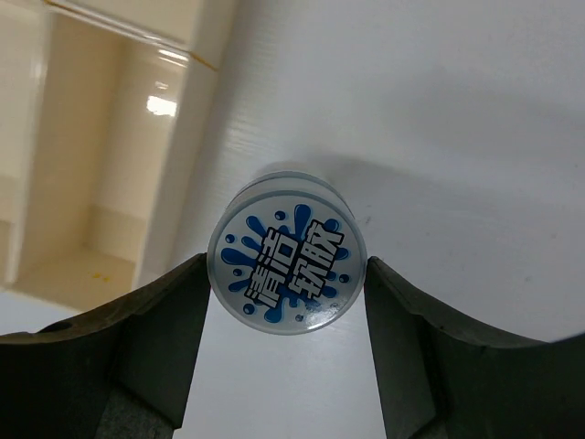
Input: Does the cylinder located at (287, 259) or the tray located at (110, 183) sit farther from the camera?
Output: The tray.
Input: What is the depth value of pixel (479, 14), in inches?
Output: 9.6 in.
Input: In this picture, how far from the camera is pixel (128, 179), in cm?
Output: 27.2 cm.
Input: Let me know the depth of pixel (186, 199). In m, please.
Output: 0.273 m.
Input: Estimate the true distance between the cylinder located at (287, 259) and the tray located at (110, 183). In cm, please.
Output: 19.7 cm.
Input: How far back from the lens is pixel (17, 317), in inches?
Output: 12.0 in.
